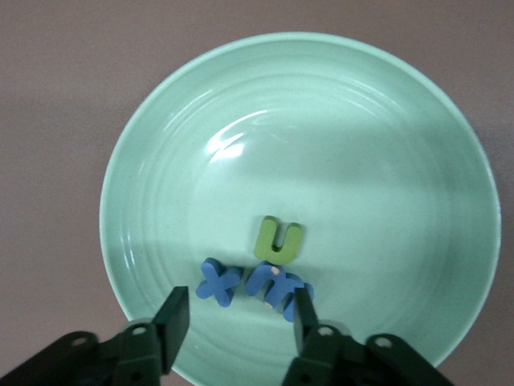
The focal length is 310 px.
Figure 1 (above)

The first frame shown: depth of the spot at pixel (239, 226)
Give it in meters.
0.180 meters
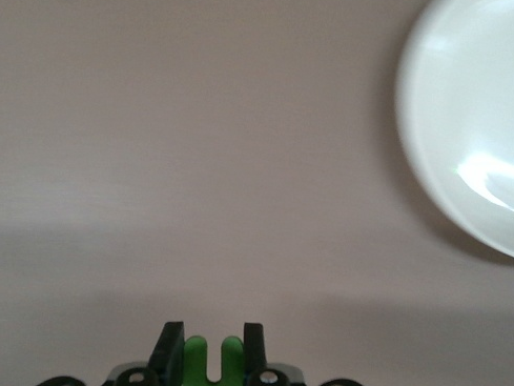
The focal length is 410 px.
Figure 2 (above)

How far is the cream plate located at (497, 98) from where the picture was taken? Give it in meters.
0.272 meters
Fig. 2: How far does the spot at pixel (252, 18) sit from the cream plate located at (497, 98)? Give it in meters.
0.171 meters
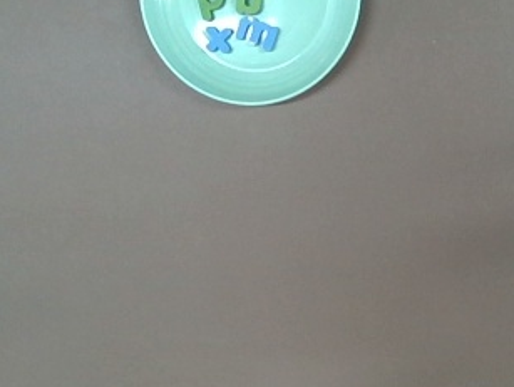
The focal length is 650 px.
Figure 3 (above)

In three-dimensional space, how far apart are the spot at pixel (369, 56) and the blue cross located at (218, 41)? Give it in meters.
0.141 meters
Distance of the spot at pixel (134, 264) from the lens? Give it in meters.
0.671 meters
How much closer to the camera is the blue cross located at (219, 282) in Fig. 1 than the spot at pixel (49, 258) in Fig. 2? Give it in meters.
0.104 meters
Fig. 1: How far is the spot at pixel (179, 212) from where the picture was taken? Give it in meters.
0.181 meters
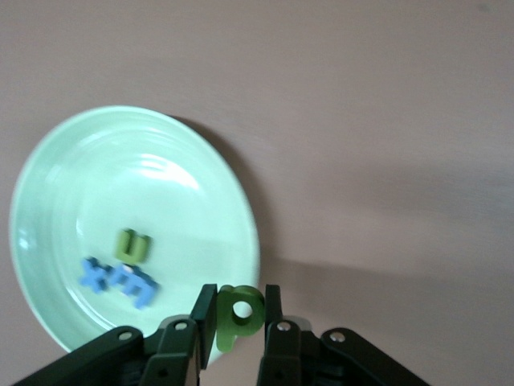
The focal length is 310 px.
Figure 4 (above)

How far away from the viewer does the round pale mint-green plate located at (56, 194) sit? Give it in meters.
0.247 meters
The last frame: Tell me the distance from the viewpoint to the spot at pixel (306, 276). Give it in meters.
0.218 meters
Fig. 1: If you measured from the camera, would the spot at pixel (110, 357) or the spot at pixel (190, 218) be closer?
The spot at pixel (110, 357)
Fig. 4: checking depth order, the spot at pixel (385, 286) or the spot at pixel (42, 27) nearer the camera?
The spot at pixel (385, 286)
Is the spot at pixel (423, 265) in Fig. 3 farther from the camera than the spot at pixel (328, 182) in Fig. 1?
Yes
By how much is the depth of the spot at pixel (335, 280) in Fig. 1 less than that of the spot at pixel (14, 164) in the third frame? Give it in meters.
0.494 meters
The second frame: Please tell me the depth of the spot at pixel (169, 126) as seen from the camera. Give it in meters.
0.288 meters
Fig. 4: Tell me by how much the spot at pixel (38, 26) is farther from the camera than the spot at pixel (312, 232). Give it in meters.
0.038 meters
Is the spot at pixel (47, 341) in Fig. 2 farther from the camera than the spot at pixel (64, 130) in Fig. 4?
Yes
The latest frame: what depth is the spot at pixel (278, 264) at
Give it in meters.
0.222 meters
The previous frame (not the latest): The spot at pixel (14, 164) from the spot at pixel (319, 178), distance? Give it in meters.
0.303 meters
